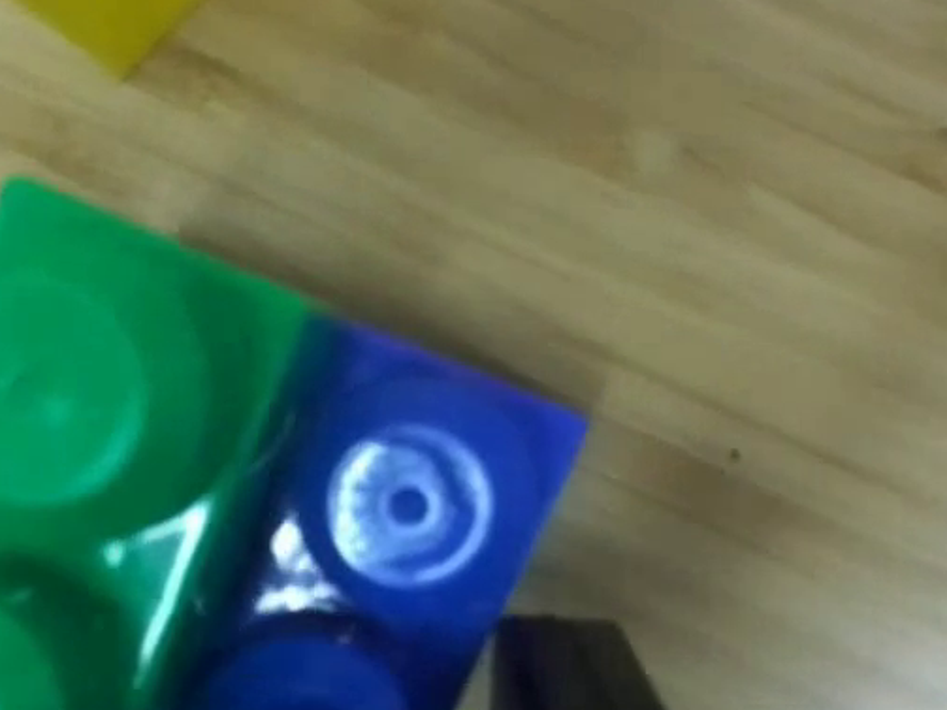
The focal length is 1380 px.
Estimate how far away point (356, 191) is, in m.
0.201
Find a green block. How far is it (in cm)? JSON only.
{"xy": [98, 353], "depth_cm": 11.9}
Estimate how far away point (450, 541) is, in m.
0.148
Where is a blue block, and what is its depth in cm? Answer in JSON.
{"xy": [426, 460], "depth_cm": 14.7}
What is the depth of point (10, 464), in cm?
12.2
